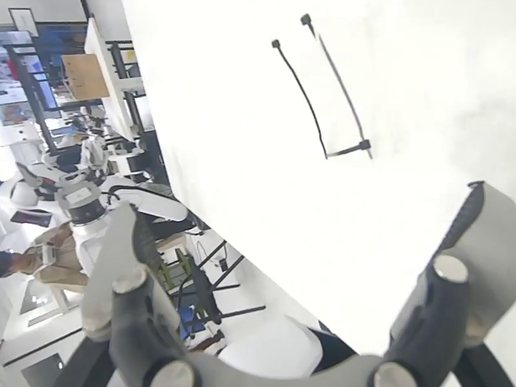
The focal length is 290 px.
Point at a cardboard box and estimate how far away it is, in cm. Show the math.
Pixel: (83, 74)
Edge pixels: (79, 54), (90, 98)
Apparent size = √((90 - 79)² + (98 - 54)²) = 45 px
Real size ≈ 22.9 cm
Distance from the camera = focal length · real size / apparent size = 290 · 22.9 / 45 = 147.6 cm
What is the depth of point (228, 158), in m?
0.42
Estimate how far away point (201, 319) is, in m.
2.37
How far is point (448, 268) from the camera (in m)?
0.08
